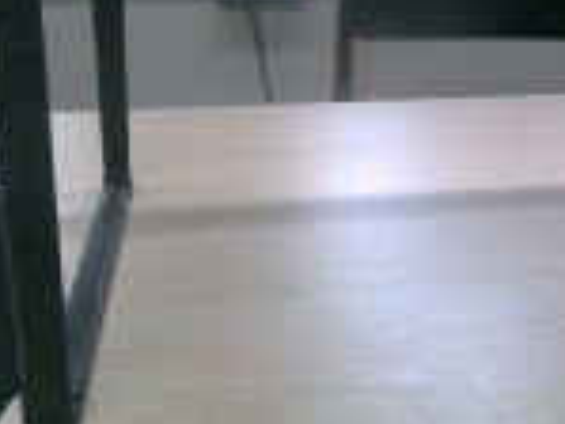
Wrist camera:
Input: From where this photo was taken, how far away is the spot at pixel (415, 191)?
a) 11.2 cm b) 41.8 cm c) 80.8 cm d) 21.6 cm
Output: b) 41.8 cm
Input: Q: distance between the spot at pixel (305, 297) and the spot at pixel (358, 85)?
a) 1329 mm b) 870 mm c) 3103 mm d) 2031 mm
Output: a) 1329 mm
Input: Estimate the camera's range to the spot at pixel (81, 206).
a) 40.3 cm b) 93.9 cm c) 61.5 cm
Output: a) 40.3 cm
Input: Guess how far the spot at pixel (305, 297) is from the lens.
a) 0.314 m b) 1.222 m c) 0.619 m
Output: a) 0.314 m
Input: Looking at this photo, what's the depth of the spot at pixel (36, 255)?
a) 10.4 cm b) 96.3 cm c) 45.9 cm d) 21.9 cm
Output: d) 21.9 cm
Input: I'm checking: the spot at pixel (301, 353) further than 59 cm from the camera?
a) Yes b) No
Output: b) No
